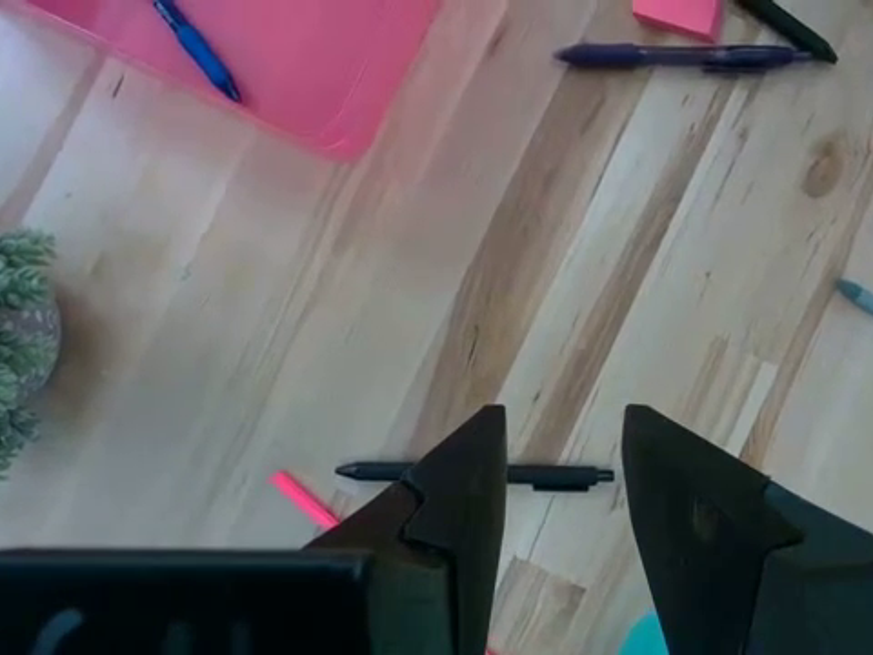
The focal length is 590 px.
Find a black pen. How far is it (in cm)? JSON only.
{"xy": [586, 55], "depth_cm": 32.0}
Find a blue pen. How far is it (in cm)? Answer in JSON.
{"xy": [195, 44], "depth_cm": 30.6}
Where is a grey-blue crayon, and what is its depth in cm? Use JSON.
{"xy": [853, 292], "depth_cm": 32.4}
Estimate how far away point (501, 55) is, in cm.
32.3
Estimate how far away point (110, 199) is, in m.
0.312
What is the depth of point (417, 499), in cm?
7.0
